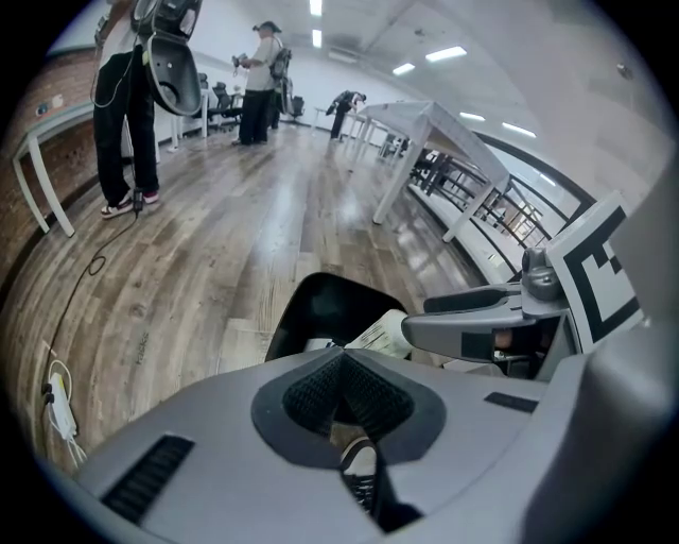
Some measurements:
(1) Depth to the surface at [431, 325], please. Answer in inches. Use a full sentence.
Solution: The camera is separated from the surface at [431, 325] by 4.3 in.
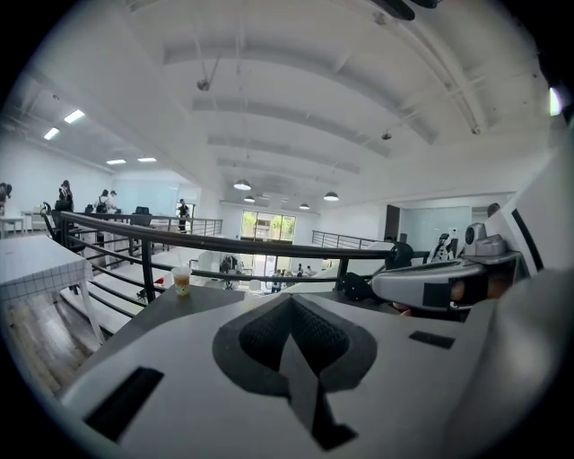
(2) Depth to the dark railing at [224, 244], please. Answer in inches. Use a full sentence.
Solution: The camera is separated from the dark railing at [224, 244] by 29.3 in.
